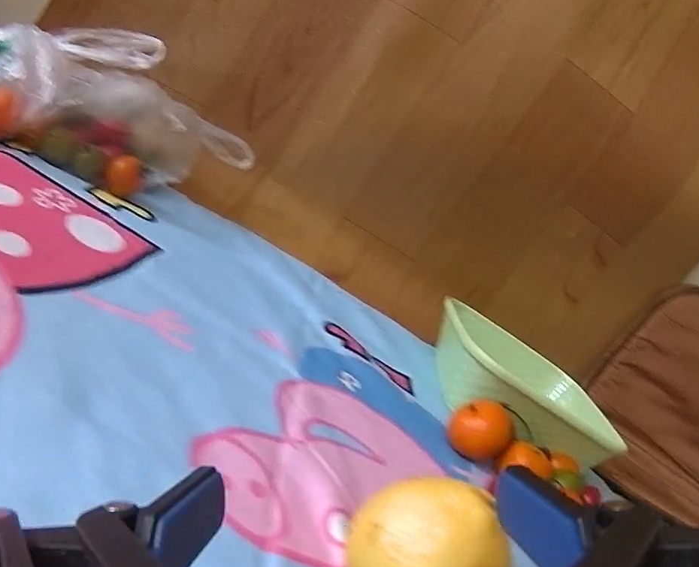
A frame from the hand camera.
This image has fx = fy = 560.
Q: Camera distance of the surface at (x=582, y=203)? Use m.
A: 0.522 meters, roughly.
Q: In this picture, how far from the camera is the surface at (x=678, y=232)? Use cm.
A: Estimated at 51.8 centimeters.
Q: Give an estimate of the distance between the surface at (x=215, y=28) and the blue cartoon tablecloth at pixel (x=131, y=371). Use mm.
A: The distance is about 394 millimeters.
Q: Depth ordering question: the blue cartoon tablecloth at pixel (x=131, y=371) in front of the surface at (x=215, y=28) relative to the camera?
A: Yes
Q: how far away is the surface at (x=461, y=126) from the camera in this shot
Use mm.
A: 508 millimeters or so.
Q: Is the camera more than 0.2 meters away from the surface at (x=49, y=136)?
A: Yes
